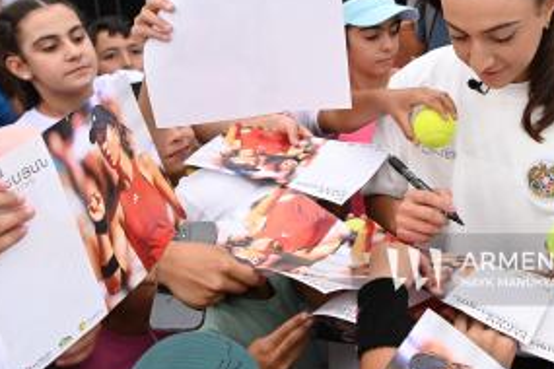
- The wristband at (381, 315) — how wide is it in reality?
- 80 mm wide.
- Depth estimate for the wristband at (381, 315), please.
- I'd say 988 mm.
